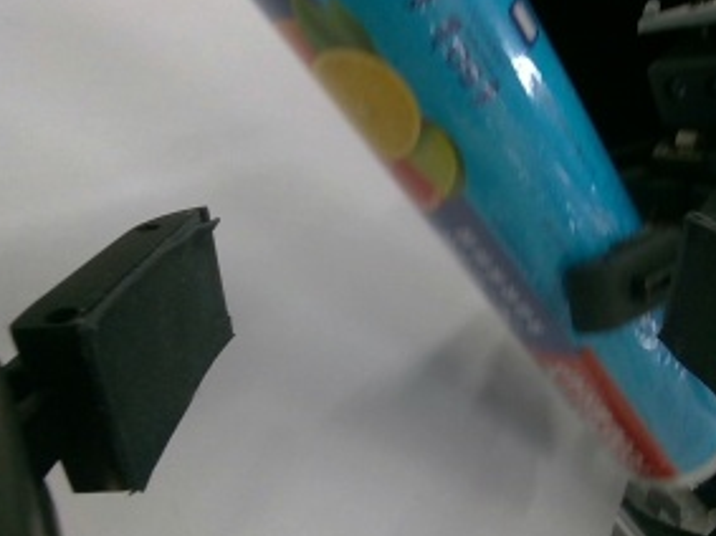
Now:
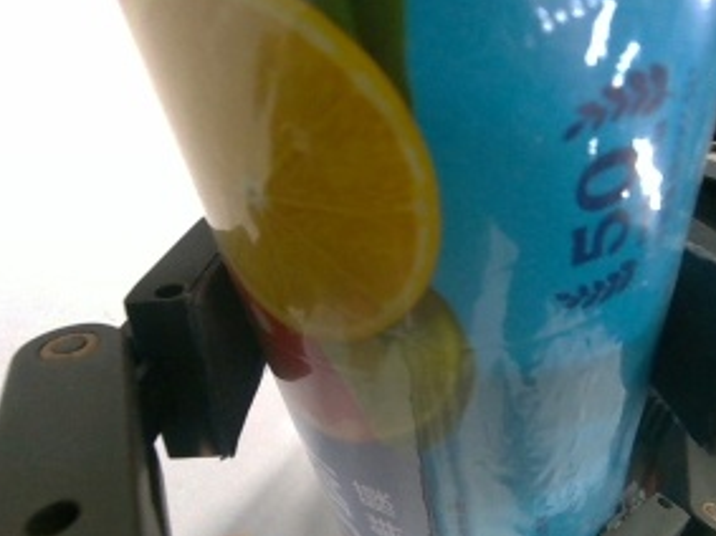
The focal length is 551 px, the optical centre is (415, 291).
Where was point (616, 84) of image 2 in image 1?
out of view
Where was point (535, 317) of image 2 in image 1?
moved
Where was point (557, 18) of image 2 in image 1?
out of view
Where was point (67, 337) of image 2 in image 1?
on the gripper
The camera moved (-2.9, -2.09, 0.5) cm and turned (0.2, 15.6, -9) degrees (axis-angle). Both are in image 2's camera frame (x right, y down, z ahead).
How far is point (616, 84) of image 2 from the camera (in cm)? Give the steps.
Match in image 1: out of view, so can't triangulate
Estimated depth ≈ 5.3 cm
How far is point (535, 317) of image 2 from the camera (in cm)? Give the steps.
Match in image 1: it moved, so can't triangulate
Estimated depth ≈ 6.8 cm
